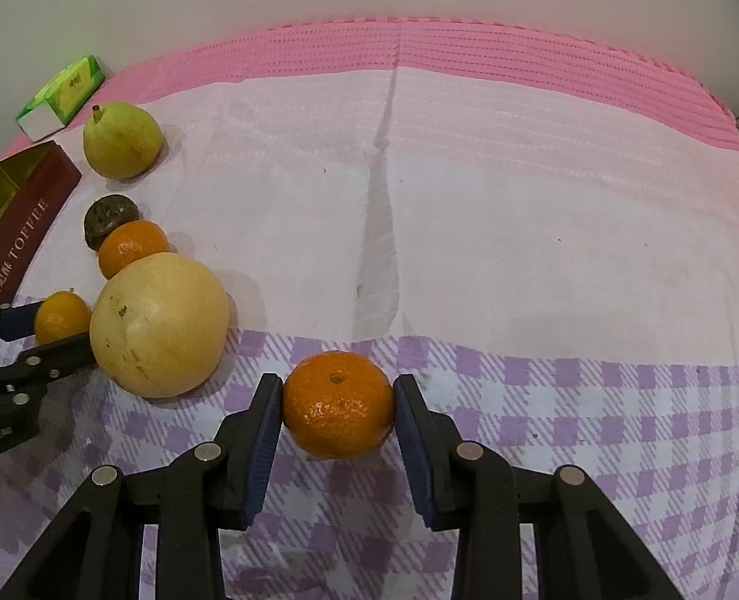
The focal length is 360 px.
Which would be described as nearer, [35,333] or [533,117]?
[35,333]

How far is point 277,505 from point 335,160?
7.53 inches

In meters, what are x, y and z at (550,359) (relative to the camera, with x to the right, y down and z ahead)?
(0.082, 0.027, 0.144)

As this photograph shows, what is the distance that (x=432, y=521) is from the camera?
0.07 metres

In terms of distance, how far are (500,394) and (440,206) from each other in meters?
0.10

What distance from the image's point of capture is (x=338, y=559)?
0.11 m

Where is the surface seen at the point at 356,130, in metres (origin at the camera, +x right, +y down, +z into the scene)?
(-0.007, -0.115, 0.221)

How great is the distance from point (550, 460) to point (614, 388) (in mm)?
47

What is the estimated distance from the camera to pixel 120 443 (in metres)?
0.13

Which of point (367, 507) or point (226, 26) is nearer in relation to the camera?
point (367, 507)

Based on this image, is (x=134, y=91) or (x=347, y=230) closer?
(x=347, y=230)

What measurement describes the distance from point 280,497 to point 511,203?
187 millimetres

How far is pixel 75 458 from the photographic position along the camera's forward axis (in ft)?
0.42

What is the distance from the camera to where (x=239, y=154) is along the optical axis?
0.22 meters

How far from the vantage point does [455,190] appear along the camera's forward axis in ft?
0.62

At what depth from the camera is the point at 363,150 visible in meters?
0.21

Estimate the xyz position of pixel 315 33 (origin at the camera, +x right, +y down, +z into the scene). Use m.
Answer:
(-0.053, -0.304, 0.317)

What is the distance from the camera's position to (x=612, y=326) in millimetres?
148

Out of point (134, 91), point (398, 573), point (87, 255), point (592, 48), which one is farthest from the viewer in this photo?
point (134, 91)

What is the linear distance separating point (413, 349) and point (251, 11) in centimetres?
44.8

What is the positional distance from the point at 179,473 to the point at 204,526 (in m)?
0.02

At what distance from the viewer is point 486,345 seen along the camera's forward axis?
149 mm

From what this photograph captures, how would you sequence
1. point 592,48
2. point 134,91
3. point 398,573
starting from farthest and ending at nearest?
point 134,91
point 592,48
point 398,573
